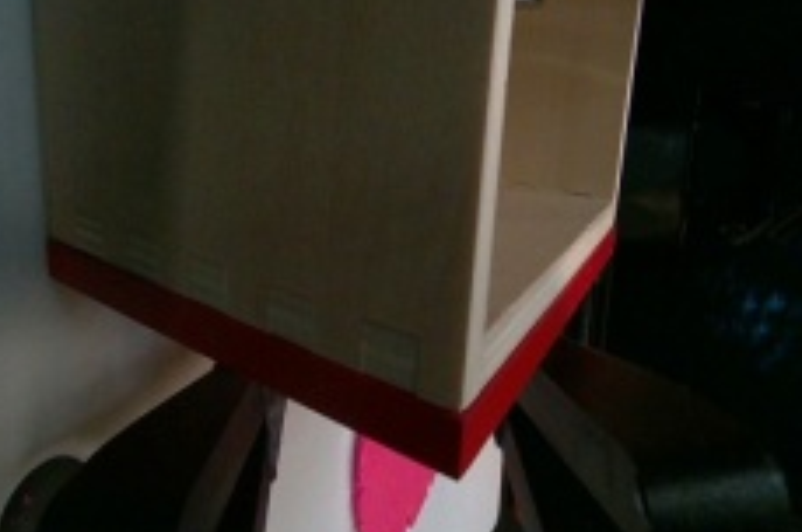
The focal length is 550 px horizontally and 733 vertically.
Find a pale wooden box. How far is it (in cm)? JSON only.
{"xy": [271, 43], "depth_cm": 6.7}
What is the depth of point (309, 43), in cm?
6.4
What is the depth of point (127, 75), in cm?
7.9
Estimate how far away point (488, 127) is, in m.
0.056
